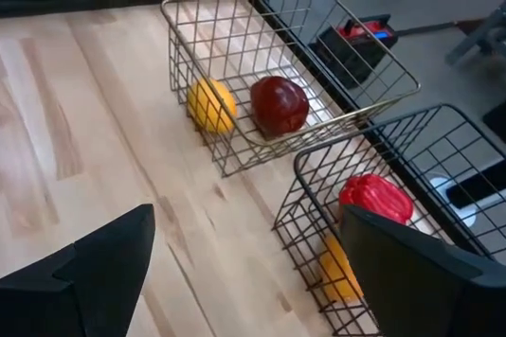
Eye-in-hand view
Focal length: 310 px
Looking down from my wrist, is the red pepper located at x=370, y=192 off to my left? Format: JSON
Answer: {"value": false}
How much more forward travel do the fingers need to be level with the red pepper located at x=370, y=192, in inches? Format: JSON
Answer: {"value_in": 9.0}
